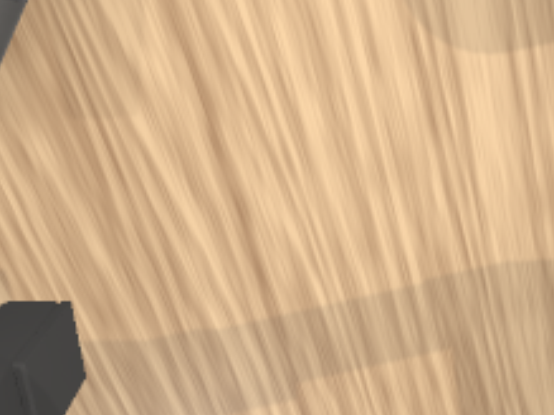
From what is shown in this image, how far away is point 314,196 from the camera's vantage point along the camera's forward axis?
11.7cm

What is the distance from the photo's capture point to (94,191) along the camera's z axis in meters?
0.120

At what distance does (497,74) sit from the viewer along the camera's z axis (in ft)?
0.346

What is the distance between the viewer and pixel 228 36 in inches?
4.19

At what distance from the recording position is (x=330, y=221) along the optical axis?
0.391 ft

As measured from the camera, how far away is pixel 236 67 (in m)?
0.108
